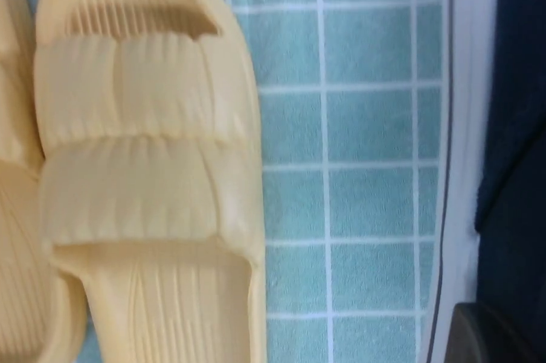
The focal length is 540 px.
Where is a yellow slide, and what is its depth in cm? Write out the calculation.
Pixel: (153, 231)
Opposite edges: (40, 207), (261, 199)
Size in the image = √((261 - 40)² + (207 - 199)²) = 221 px
Real size ≈ 9.6 cm
Distance from the camera = focal length × real size / size in the image = 540 × 9.6 / 221 = 23.5 cm
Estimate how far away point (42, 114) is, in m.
0.24
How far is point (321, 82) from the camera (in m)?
0.28
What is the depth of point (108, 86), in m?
0.24
